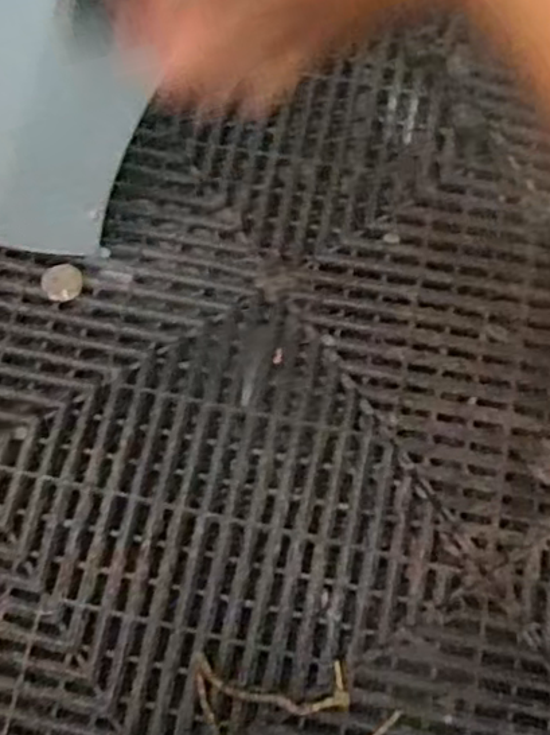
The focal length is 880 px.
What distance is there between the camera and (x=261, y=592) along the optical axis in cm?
46.4

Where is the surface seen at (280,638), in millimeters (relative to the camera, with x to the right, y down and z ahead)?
(3, 142, 455)

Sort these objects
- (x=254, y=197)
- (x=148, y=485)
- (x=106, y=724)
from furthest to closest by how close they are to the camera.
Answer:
(x=254, y=197), (x=148, y=485), (x=106, y=724)

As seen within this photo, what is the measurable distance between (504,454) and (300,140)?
9.04 inches

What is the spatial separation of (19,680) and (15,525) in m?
0.08

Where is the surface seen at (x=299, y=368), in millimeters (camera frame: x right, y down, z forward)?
(14, 0, 506)

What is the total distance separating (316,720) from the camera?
0.44m

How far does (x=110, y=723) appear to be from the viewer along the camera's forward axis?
1.429 ft

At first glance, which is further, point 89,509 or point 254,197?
point 254,197

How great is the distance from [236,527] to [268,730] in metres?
0.10

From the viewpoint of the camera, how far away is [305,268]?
1.740 ft

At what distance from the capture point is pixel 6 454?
0.48 m

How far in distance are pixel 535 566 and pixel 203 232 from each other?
26.9cm

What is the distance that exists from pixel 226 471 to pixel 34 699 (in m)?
0.15

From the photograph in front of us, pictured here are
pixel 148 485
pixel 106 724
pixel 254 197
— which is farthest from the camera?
pixel 254 197

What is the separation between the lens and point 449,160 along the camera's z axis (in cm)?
55.1

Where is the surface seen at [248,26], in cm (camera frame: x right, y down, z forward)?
(-1.0, -13.0, 33.7)

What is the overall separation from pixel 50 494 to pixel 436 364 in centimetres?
22.9

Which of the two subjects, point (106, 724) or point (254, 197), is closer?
point (106, 724)

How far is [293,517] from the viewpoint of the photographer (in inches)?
18.84

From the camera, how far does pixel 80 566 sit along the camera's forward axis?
46.0 centimetres

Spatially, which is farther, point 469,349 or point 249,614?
point 469,349

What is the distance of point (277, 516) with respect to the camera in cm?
47.8
